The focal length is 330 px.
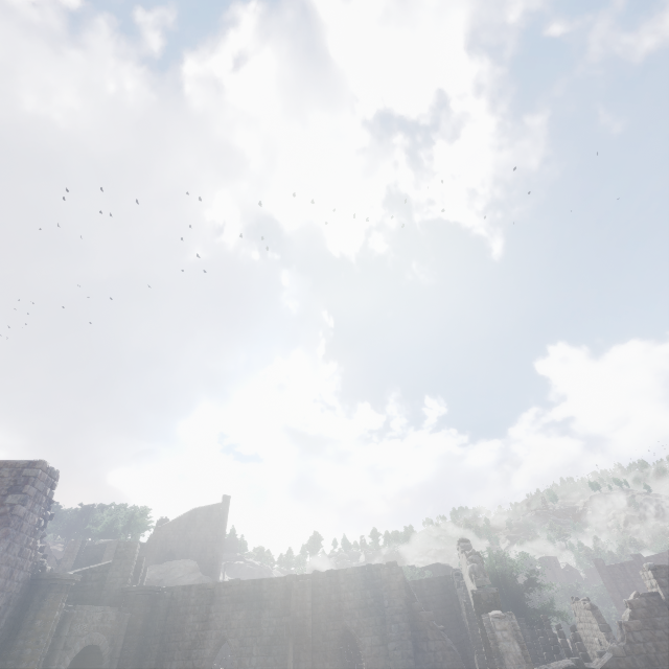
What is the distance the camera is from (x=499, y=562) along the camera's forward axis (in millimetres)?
43656

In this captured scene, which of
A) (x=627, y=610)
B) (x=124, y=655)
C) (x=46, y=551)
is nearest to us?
(x=627, y=610)

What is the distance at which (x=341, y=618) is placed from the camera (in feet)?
63.6

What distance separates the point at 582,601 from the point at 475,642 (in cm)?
1734

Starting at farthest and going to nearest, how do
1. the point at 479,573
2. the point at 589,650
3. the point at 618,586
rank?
the point at 618,586 → the point at 589,650 → the point at 479,573

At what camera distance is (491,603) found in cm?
1241

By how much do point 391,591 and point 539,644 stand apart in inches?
1047

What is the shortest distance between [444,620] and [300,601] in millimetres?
13121

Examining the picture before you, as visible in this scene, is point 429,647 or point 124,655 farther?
point 124,655

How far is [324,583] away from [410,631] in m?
5.37

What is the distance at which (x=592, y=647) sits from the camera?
26.7 meters

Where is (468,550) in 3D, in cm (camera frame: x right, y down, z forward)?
(631, 1014, 1572)

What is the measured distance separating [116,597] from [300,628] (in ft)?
40.0

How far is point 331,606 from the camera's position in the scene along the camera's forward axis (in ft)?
65.0

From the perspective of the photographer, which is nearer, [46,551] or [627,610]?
[627,610]

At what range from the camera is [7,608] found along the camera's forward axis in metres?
14.7

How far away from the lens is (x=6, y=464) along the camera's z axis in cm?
1591

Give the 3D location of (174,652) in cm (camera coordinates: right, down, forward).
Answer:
(-965, 1915, 2012)

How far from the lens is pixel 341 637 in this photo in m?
18.9

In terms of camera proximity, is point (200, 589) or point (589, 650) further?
point (589, 650)

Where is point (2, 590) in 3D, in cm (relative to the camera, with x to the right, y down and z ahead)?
(-1419, 1092, 1430)

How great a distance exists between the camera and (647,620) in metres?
16.7

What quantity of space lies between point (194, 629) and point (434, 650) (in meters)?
14.2
